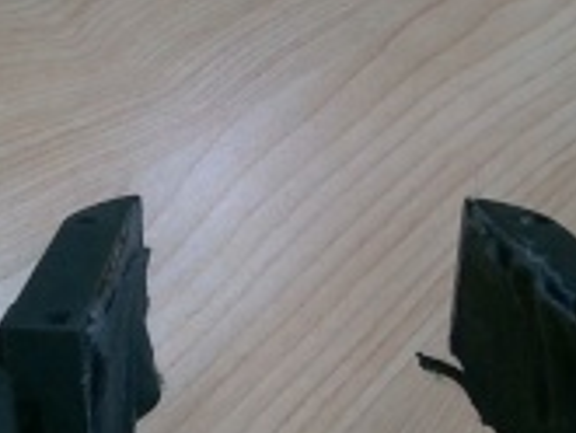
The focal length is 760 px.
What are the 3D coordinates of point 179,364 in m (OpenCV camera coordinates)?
(-0.024, 0.033, 0.168)

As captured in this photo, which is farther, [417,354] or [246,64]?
[246,64]

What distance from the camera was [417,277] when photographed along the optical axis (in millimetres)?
210

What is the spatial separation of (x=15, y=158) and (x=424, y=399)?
11.6 centimetres

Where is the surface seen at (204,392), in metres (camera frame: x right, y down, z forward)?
(-0.019, 0.039, 0.167)

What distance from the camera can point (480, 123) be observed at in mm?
253

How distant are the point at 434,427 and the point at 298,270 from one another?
0.05 metres

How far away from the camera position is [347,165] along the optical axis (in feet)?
0.72

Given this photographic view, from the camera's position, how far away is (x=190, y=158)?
0.645ft

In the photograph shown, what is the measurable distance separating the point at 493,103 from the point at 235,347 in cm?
13.6

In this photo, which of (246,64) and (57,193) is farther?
(246,64)

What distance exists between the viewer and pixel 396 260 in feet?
0.69

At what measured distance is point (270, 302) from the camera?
0.609ft

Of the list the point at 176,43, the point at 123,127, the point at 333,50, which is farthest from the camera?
the point at 333,50

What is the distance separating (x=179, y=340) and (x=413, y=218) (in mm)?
83

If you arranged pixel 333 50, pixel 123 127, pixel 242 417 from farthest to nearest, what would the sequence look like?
pixel 333 50 → pixel 123 127 → pixel 242 417

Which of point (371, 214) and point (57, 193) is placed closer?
point (57, 193)

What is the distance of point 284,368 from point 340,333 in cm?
1.9

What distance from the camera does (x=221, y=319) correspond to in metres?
0.18

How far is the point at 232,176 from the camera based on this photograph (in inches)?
7.84

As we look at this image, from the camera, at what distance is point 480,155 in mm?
245

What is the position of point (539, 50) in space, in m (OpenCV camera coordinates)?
(0.091, -0.060, 0.288)

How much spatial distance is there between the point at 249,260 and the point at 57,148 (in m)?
0.05
